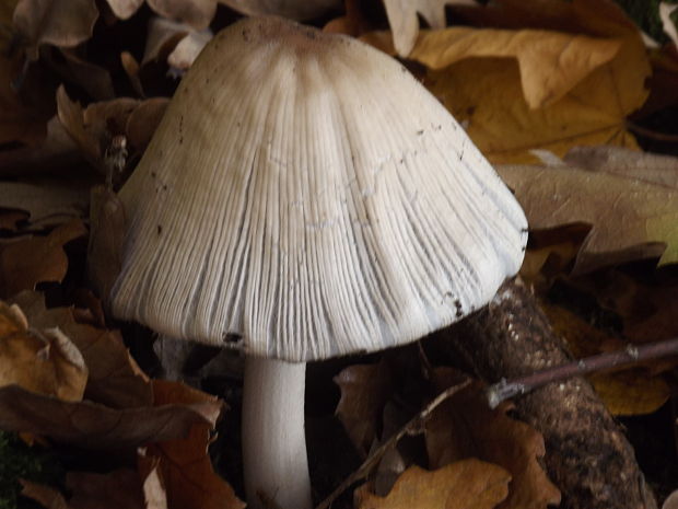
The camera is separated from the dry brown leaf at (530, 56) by 251 millimetres.
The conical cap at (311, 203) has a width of 55 millimetres.
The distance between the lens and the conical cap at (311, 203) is 172 millimetres.
